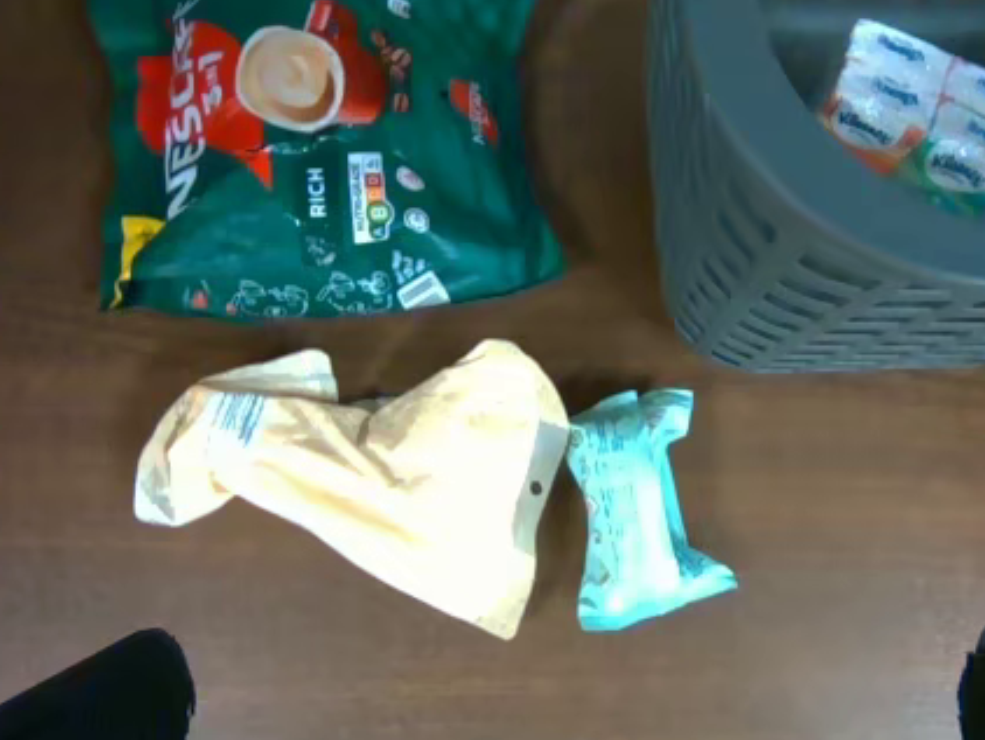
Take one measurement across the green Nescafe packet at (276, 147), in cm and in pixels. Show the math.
Real size ≈ 22.3 cm
Edges: (115, 153), (523, 139)
Size in pixels = √((523 − 115)² + (153 − 139)²) = 408 px
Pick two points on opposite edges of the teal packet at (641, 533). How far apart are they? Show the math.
Real size ≈ 11.5 cm
Edges: (609, 397), (661, 615)
Size in pixels = √((661 − 609)² + (615 − 397)²) = 224 px
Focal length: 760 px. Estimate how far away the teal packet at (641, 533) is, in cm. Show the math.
Depth = focal length × real size ÷ size in pixels = 760 × 11.5 ÷ 224 = 39.0 cm
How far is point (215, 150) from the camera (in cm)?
36.2
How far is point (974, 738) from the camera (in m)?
0.094
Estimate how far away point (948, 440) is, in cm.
45.0
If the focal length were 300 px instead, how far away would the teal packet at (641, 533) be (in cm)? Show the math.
Depth = focal length × real size ÷ size in pixels = 300 × 11.5 ÷ 224 = 15.4 cm
